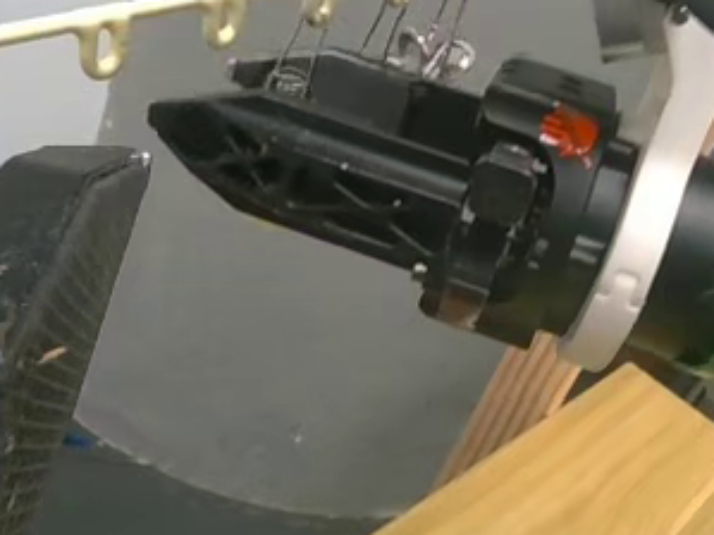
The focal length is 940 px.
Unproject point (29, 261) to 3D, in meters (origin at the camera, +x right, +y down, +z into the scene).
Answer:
(-0.025, -0.001, 0.072)

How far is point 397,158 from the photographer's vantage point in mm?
197

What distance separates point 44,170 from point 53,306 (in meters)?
0.018

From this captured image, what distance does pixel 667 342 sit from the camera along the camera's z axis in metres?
0.210

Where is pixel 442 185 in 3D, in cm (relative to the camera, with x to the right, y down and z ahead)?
(1.8, -1.7, 19.5)

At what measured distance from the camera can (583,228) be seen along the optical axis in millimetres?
198

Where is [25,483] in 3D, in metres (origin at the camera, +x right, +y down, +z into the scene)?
(-0.026, 0.017, 0.075)

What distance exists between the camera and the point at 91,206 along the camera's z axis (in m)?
0.081

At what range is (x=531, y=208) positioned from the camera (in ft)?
0.634

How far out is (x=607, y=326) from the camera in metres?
0.205

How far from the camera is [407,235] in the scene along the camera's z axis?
198 mm

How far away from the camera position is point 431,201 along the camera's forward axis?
0.636 ft

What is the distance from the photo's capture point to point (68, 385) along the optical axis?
8.1 centimetres

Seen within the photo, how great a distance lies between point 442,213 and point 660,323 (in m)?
0.056
